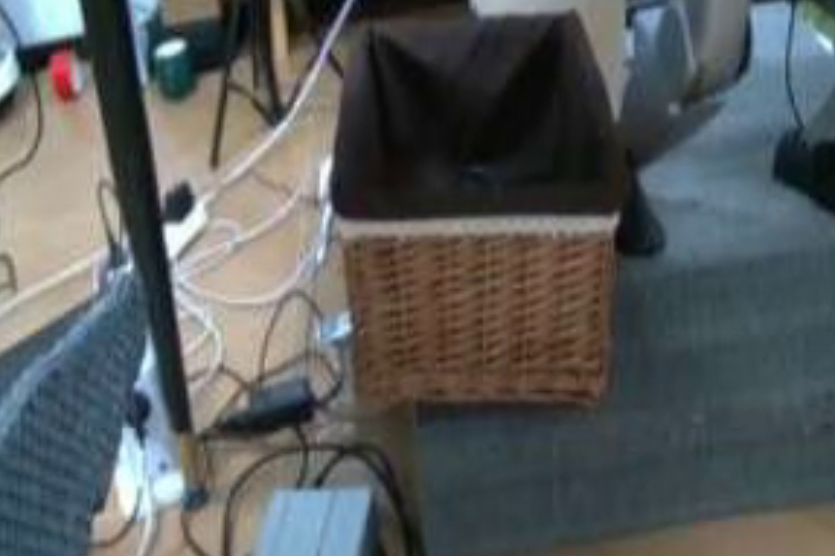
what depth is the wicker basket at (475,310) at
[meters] 1.037 m
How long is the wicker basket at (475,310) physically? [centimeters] 28.6 cm
